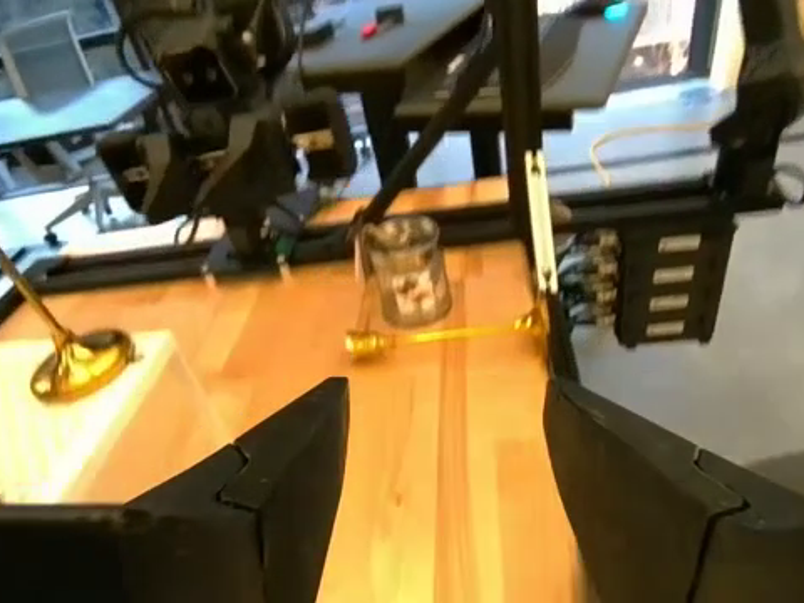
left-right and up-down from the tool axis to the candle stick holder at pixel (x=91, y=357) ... 20.8 cm left, 9.5 cm down
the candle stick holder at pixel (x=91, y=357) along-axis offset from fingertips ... 22.0 cm
